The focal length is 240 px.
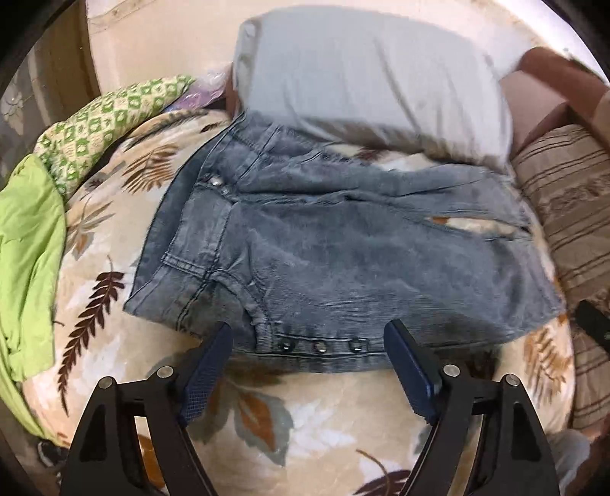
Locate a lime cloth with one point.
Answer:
(27, 263)

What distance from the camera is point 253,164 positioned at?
384mm

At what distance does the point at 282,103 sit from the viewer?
1.425 feet

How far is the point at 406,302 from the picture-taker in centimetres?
31.4

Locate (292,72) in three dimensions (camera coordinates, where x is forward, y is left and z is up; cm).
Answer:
(42.1, 2.8, 41.6)

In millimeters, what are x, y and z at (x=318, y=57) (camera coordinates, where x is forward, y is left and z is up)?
(409, -30, 462)

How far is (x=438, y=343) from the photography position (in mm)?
282

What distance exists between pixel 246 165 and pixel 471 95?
1.948 ft

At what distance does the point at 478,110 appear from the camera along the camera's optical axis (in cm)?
41.1

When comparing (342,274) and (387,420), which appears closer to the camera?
(387,420)

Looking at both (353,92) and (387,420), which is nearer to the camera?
(387,420)

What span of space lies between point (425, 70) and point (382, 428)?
0.71 meters

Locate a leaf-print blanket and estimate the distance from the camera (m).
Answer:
(316, 419), 0.233 m

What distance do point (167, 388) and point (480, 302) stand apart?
422 mm

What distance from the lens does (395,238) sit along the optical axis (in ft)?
1.18

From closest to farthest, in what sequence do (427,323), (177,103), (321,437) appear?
(321,437) → (427,323) → (177,103)

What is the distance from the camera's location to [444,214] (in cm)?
41.9

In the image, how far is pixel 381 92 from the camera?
1.372ft

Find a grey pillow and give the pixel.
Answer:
[365,84]

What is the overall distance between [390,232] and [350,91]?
0.33 m
